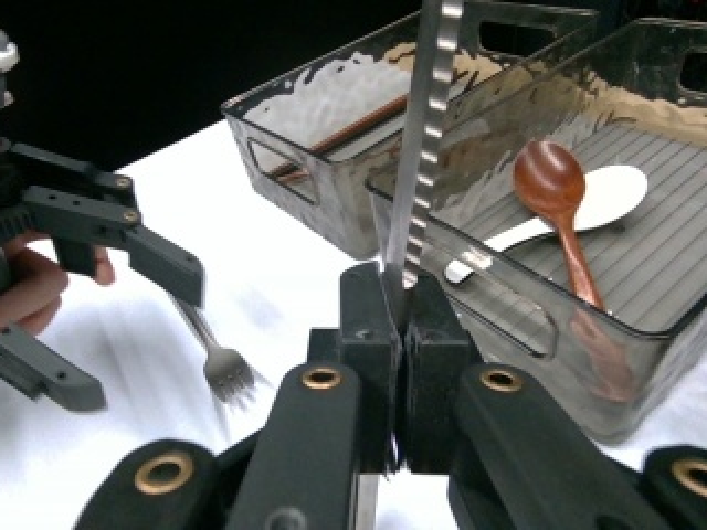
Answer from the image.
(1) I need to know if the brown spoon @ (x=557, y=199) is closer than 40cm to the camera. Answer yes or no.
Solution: Yes
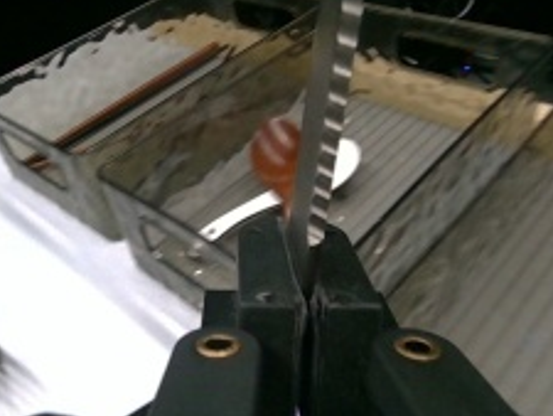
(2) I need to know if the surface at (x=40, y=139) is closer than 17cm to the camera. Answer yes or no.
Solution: No
